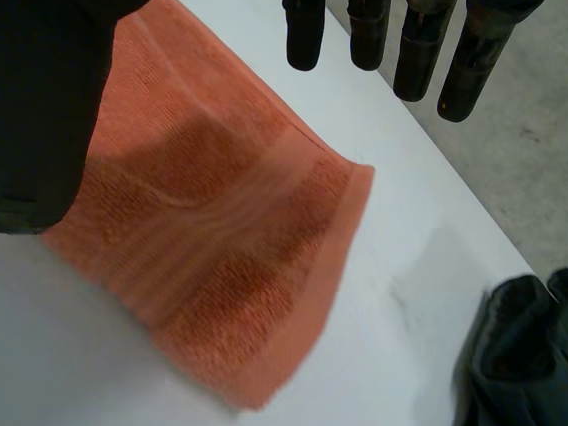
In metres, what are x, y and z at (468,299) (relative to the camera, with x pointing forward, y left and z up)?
(0.361, -0.171, -0.080)

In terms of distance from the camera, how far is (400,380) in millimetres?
234

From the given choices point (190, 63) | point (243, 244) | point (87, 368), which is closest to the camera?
point (87, 368)

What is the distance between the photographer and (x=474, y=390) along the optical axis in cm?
25.4

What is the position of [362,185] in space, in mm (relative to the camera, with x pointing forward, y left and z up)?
(323, -64, 23)

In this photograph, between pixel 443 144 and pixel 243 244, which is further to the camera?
pixel 443 144

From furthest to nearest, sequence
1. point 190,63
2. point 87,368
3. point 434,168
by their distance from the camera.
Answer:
point 434,168 → point 190,63 → point 87,368

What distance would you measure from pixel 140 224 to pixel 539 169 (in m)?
0.568

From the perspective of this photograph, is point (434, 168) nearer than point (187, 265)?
No

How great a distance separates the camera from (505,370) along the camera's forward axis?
0.253m

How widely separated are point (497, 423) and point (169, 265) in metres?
0.207

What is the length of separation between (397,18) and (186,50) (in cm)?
42.4

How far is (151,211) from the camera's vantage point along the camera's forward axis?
17.8 cm

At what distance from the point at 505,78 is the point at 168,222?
0.534 metres

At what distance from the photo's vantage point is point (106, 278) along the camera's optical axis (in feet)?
0.497

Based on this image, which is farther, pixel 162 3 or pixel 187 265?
pixel 162 3

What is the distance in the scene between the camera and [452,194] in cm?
51.8

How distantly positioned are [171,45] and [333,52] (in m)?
0.295

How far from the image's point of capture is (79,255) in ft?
0.488

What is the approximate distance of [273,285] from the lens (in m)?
0.203

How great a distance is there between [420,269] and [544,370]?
0.398ft

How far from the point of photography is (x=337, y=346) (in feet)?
0.707

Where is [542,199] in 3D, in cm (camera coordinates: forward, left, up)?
(55.6, -37.1, 1.9)
